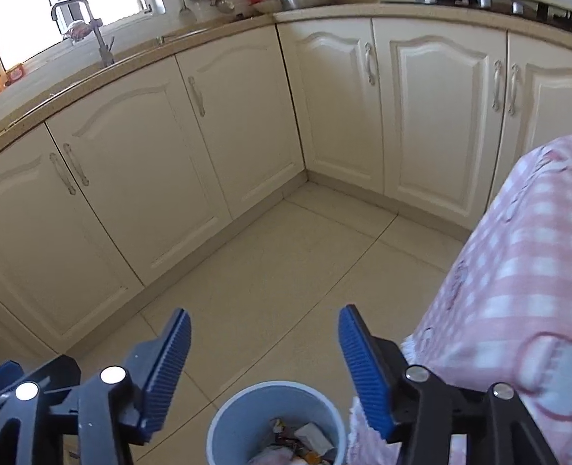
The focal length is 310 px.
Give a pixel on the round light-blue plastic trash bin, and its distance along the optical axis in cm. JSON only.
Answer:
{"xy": [225, 428], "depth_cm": 50.4}

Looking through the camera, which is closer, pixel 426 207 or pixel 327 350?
pixel 327 350

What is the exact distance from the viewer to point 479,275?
0.749 feet

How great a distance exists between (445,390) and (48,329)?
1.13 meters

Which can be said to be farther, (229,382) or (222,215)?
(222,215)

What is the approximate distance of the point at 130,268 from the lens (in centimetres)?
95.3

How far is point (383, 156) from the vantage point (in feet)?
3.50

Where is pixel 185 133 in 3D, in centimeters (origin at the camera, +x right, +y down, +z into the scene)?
(-31.6, -31.6, 91.9)

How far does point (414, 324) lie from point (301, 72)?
96.0 cm

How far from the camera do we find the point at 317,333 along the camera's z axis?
884mm

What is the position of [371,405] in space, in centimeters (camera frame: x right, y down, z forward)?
(2.6, 5.1, 7.9)

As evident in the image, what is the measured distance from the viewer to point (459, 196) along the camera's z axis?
925 millimetres

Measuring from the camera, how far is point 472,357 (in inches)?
4.61

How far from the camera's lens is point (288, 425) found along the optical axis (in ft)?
2.10

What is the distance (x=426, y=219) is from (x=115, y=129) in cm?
109.4

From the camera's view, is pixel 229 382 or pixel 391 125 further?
pixel 391 125

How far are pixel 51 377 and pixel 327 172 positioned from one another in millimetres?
1312

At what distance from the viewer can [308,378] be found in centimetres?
78.1
